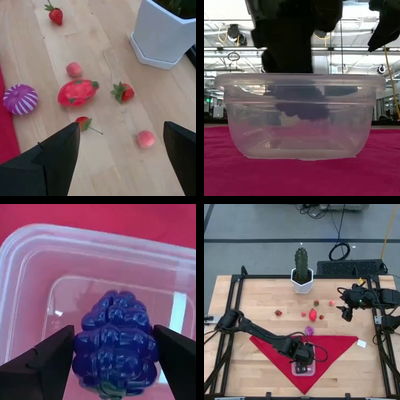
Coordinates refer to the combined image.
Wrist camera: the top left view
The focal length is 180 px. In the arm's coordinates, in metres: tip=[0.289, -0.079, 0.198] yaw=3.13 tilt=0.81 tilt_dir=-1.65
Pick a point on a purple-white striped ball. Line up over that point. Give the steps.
Purple-white striped ball: pixel (21, 99)
Where the gripper would land: (101, 163)
Error right in the picture ≈ -0.136 m
Error up in the picture ≈ 0.093 m
Picture right, in the arm's axes = (cos(yaw), sin(yaw)) = (cos(3.13), sin(3.13)) = (-1.000, 0.012)
Picture up, in the arm's axes = (-sin(yaw), cos(yaw)) = (-0.012, -1.000)
Move = error right × picture right + error up × picture up = -0.136 × (-1.000, 0.012) + 0.093 × (-0.012, -1.000) = (0.135, -0.095) m
New position = tip + move = (0.289, -0.079) + (0.135, -0.095) = (0.424, -0.174) m
Distance to move = √(0.135² + (-0.095)²) = 0.165 m
Lined up already (within 0.02 m)? 0.165 ≥ 0.02, so no
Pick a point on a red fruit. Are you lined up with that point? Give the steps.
Red fruit: pixel (77, 93)
Where the gripper would land: (101, 163)
Error right in the picture ≈ -0.044 m
Error up in the picture ≈ 0.109 m
Picture right, in the arm's axes = (cos(yaw), sin(yaw)) = (cos(3.13), sin(3.13)) = (-1.000, 0.012)
Picture up, in the arm's axes = (-sin(yaw), cos(yaw)) = (-0.012, -1.000)
Move = error right × picture right + error up × picture up = -0.044 × (-1.000, 0.012) + 0.109 × (-0.012, -1.000) = (0.043, -0.110) m
New position = tip + move = (0.289, -0.079) + (0.043, -0.110) = (0.332, -0.189) m
Distance to move = √(0.043² + (-0.110)²) = 0.118 m
Lined up (within 0.02 m)? 0.118 ≥ 0.02, so no
